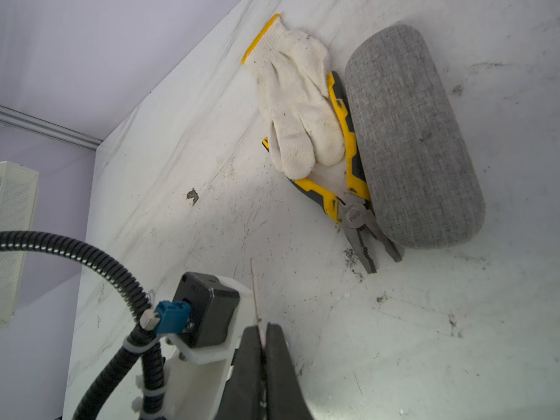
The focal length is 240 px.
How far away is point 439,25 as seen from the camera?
19.2 cm

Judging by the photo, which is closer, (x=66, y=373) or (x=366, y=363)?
(x=366, y=363)

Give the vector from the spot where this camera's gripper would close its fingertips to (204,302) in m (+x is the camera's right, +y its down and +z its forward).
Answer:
(-0.036, 0.003, 0.042)

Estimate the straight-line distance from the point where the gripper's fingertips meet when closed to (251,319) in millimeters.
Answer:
57

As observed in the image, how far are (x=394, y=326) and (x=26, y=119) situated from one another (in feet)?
3.066

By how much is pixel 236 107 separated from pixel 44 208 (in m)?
0.670

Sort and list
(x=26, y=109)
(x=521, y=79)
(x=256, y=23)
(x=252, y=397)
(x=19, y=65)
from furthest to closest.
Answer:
(x=26, y=109) → (x=19, y=65) → (x=256, y=23) → (x=521, y=79) → (x=252, y=397)

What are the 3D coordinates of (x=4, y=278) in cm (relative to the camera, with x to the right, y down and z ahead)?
(-56.8, 13.2, 44.2)

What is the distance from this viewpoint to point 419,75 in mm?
164

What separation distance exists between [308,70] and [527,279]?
0.228 metres

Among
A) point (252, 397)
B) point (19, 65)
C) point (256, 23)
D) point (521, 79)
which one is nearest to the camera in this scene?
point (252, 397)

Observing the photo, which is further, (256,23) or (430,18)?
(256,23)

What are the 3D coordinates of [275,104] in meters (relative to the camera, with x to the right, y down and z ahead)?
(-0.006, -0.109, 0.256)

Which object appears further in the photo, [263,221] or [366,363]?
[263,221]

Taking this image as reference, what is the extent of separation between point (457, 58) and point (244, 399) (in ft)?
0.780

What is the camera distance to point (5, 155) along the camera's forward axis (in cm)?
55.6

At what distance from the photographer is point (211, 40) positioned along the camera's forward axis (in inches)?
15.36

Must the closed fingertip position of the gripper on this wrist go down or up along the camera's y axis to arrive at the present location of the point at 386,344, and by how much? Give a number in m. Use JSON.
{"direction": "down", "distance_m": 0.045}

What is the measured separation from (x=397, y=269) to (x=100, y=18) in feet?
1.879

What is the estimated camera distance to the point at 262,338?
8.7cm

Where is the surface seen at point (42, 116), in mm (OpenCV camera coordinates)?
(-663, -245, 597)

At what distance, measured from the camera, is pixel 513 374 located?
0.489 ft

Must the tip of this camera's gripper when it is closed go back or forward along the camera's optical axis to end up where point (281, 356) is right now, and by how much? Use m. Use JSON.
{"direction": "back", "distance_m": 0.020}

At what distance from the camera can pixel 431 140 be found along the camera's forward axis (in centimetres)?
15.4

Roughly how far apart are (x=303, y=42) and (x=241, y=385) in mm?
287

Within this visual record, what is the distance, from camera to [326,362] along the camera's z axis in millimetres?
208

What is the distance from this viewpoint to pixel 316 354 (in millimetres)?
214
